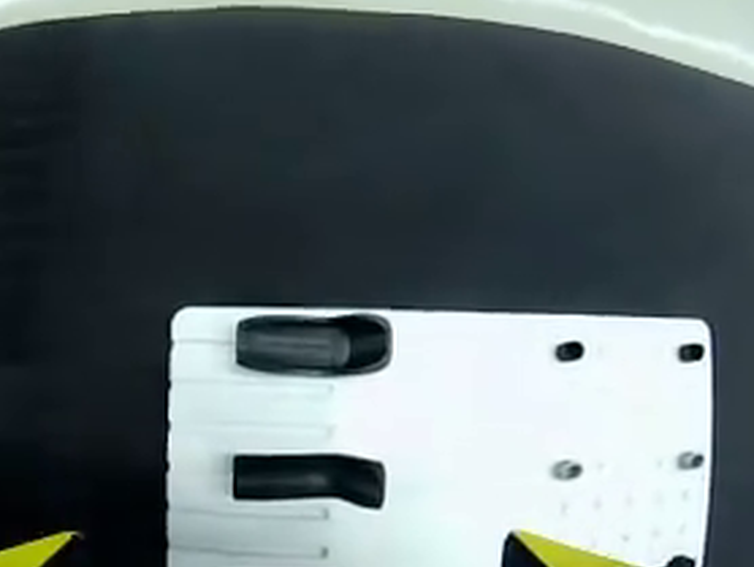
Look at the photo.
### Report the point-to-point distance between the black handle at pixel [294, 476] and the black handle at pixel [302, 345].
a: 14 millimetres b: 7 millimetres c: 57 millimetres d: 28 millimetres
c

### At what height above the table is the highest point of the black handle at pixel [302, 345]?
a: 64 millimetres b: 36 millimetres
b

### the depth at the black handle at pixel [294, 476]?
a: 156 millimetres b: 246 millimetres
b

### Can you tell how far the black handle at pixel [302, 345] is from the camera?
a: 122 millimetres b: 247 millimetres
b

